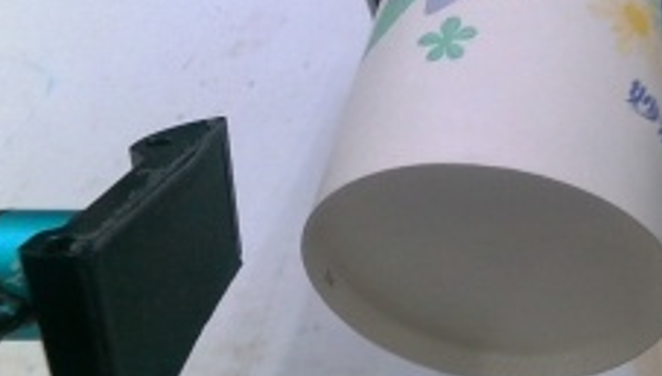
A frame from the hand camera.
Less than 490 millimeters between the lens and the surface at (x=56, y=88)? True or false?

True

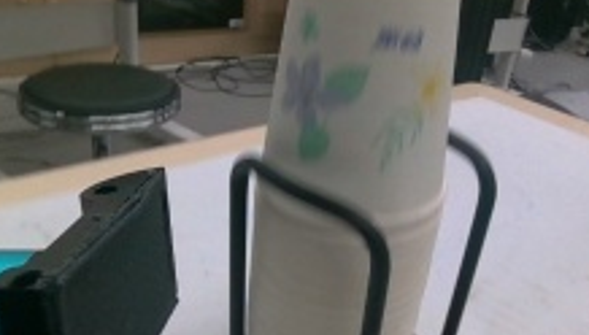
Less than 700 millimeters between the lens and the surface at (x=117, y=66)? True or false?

False

